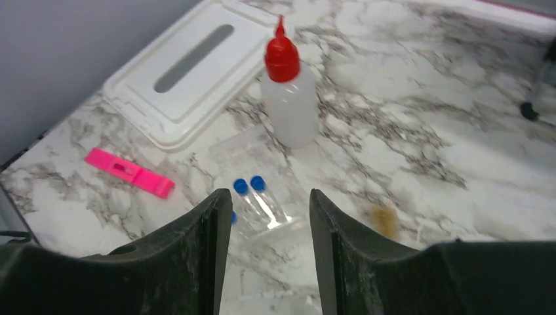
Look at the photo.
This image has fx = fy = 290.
### In this picture, how far from the camera is the blurred tan brush at <386, 220>? (in millimetres)
294 millimeters

### Compare the depth of the bottle at <289, 98> and point <176, 47>; which is closer to the camera?
the bottle at <289, 98>

### Which of point <253, 243> and point <117, 207> is at the front, depth-wise?
point <253, 243>

